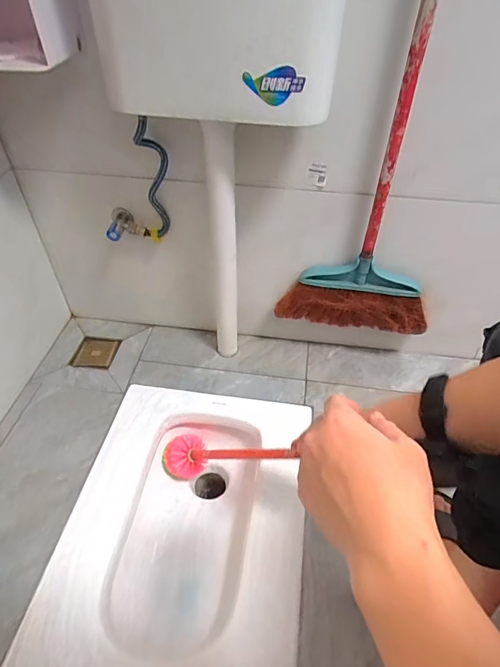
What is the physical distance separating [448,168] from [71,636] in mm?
932

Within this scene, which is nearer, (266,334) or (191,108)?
(191,108)

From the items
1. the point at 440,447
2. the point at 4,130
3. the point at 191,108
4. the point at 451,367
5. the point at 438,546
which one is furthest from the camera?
the point at 451,367

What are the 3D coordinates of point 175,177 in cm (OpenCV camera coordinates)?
(-13.8, -29.0, 75.0)

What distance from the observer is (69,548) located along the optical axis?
2.194 ft

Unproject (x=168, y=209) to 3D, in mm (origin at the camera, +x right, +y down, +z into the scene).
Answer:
(-165, -252, 819)

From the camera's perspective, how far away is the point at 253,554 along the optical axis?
2.144 feet

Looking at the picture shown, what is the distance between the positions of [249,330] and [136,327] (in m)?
0.297

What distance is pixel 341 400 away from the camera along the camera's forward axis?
0.306 metres

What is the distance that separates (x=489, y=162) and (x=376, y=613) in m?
0.716

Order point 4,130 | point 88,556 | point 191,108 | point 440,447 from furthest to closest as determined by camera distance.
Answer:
point 4,130
point 88,556
point 191,108
point 440,447

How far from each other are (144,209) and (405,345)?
67.5 centimetres

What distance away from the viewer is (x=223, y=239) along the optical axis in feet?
2.714

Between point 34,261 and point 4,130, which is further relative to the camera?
point 34,261

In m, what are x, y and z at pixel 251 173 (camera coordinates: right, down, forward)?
(0.002, -0.281, 0.708)

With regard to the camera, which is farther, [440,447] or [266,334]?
[266,334]

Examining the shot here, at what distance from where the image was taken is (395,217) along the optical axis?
0.769 metres

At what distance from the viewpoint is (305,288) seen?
84.4 cm

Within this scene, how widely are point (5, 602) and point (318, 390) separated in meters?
0.665

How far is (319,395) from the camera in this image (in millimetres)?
891

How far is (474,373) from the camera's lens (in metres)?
0.377

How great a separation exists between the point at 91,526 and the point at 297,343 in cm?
58.6

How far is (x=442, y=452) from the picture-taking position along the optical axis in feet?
1.284
